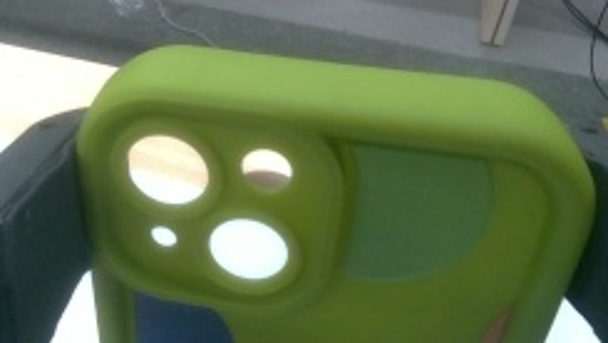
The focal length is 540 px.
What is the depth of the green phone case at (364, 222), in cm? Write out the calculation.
True size: about 7.6 cm
Opposite edges: (88, 222), (589, 222)
Apparent size = 589 - 88 = 501 px
Depth = focal length * true size / apparent size = 540 * 7.6 / 501 = 8.2 cm
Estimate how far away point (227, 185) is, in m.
0.083
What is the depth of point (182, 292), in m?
0.089
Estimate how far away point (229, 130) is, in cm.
8.0
